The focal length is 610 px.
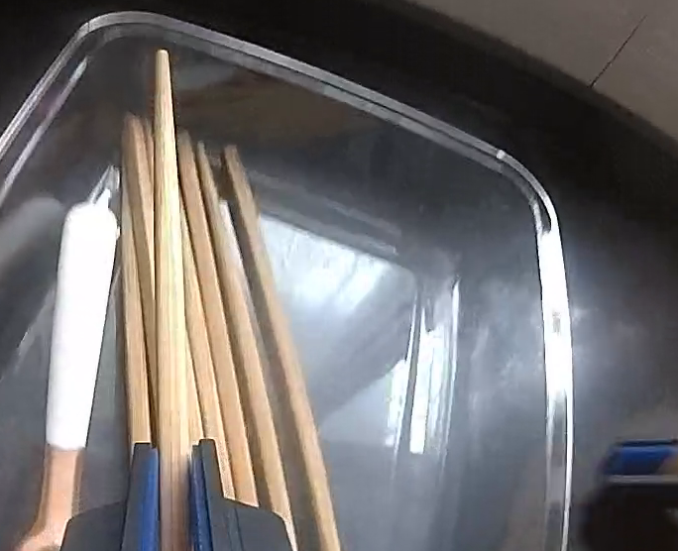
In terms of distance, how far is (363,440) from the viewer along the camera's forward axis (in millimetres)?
228

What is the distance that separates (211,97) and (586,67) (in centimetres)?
24.8

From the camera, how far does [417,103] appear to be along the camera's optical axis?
35.2cm

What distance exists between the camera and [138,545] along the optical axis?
83 millimetres

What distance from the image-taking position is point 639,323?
0.37 metres

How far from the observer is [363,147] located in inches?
10.51

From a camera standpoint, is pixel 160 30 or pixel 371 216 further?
pixel 371 216

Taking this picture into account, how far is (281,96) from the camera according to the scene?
24.9cm

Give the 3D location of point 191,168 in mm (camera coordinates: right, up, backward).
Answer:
(-58, 43, -238)

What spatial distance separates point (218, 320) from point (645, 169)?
0.36m

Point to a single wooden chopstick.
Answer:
(169, 262)

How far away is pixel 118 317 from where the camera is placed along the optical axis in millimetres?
194

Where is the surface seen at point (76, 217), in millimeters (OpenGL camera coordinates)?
(-90, 21, -198)

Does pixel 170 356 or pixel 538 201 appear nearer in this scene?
pixel 170 356

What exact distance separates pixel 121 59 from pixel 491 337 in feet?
0.60

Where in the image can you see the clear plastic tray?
(546,301)

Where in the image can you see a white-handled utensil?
(77, 341)

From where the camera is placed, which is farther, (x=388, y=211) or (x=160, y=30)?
(x=388, y=211)

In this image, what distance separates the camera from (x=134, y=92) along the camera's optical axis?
227 mm

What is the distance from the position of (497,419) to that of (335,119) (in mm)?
139
